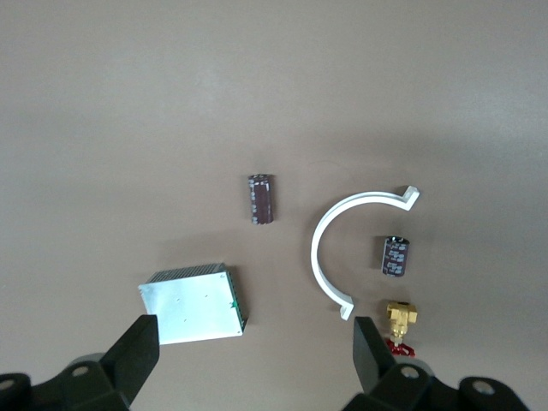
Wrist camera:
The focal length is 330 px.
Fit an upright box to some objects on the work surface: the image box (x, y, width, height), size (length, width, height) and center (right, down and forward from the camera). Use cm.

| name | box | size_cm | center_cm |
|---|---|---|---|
| black cylindrical capacitor | [382, 236, 27, 41] | [4.8, 2.8, 3.0] | [15.6, 6.4, 43.3] |
| black cylindrical capacitor | [248, 174, 25, 50] | [6.3, 2.7, 2.6] | [-1.5, -1.0, 43.6] |

